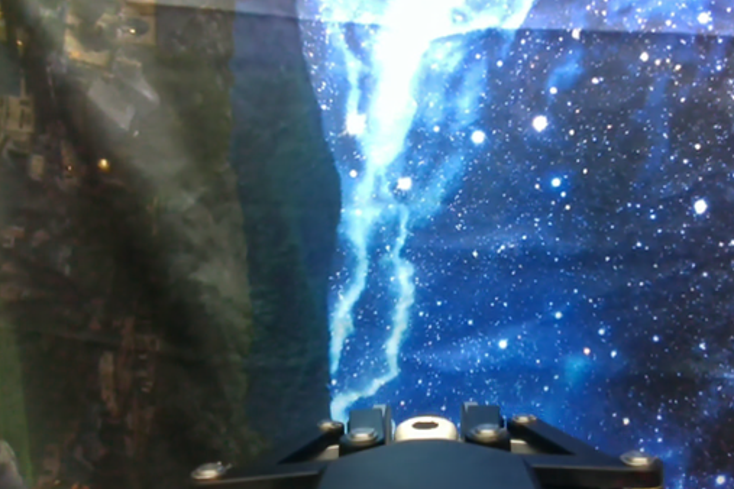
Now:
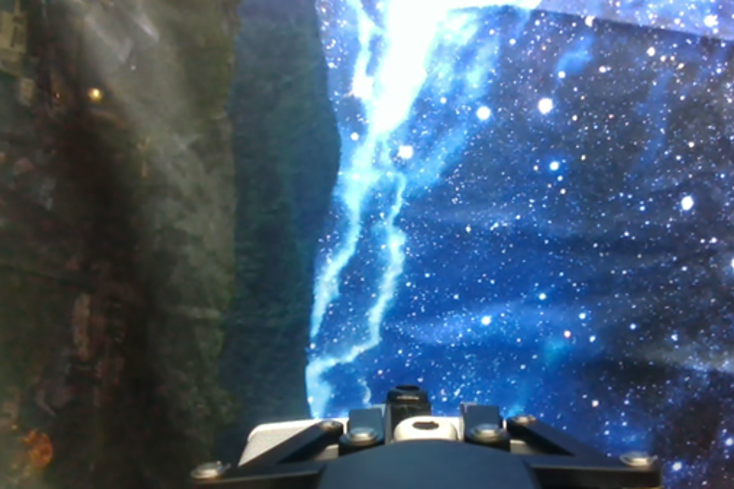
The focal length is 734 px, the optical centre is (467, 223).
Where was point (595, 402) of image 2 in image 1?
[626, 420]
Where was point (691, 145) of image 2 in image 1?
[697, 147]
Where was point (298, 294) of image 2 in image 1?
[315, 332]
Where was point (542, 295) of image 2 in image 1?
[557, 314]
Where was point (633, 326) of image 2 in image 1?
[656, 338]
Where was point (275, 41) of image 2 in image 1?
[269, 90]
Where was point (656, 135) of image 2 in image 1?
[659, 140]
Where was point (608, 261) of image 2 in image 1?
[623, 273]
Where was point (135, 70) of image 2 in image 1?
[138, 134]
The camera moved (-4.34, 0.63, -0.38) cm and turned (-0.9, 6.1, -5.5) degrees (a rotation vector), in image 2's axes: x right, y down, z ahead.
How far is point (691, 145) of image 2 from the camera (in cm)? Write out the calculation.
In image 1: (697, 147)
Lens distortion: small
Corrected for the turn = (697, 147) rotated by (0.9, -6.1, 5.5) degrees = (621, 156)
Disparity in x = 621 - 691 = -70 px
Pixels from centre = 621 - 467 = 154 px
Depth = (focal length × move right - pixels from centre × move ahead) / disparity = (734 × (-4.34) - 154 × (-0.38)) / (-70) = (-3185.56 - (-58.52)) / (-70) = -3127.04 / (-70) = 44.7 cm
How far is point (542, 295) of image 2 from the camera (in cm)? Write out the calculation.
In image 1: (557, 314)
Lens distortion: small
Corrected for the turn = (557, 314) rotated by (0.9, -6.1, 5.5) degrees = (470, 306)
Disparity in x = 470 - 542 = -72 px
Pixels from centre = 470 - 467 = 3 px
Depth = (focal length × move right - pixels from centre × move ahead) / disparity = (734 × (-4.34) - 3 × (-0.38)) / (-72) = (-3185.56 - (-1.14)) / (-72) = -3184.42 / (-72) = 44.2 cm
